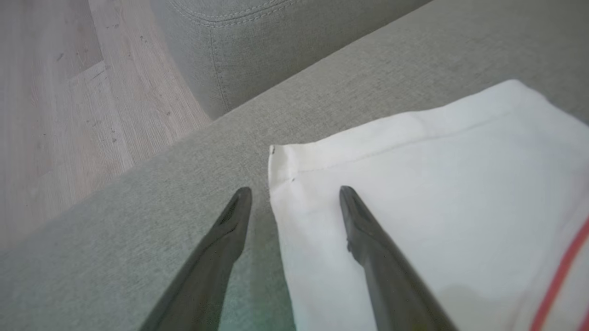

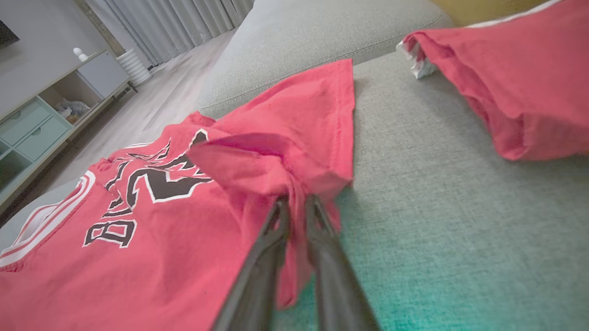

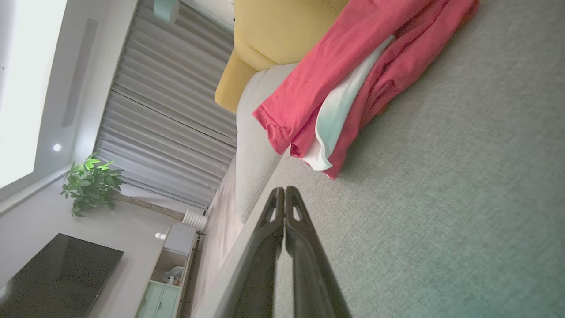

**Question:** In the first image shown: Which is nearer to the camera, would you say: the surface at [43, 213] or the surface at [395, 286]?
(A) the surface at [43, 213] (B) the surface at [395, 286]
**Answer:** (B)

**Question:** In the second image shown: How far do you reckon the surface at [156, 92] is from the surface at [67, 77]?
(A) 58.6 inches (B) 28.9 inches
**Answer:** (B)

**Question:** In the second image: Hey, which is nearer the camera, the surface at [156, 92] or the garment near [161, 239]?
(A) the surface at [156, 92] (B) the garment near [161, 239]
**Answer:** (B)

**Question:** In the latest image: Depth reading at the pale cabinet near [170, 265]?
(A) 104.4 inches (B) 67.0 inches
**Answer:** (A)

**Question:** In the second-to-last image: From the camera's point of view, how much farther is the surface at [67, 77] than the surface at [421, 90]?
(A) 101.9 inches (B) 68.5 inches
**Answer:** (B)

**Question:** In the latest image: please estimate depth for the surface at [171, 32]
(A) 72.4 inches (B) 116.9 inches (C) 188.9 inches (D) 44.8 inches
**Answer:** (B)

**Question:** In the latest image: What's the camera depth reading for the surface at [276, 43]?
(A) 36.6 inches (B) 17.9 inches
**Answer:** (A)

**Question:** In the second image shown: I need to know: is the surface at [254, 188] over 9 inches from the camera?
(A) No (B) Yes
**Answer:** (A)

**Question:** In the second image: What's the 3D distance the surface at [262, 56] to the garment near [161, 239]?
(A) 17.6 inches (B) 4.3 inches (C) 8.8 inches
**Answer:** (A)

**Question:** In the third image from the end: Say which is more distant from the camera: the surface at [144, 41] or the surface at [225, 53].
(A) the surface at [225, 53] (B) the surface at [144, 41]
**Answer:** (B)

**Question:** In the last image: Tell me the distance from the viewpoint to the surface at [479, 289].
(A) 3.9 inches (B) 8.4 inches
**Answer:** (A)

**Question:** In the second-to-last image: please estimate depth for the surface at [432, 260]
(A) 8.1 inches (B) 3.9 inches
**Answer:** (B)

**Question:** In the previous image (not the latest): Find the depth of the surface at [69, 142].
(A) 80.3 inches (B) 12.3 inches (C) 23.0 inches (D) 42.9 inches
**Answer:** (A)

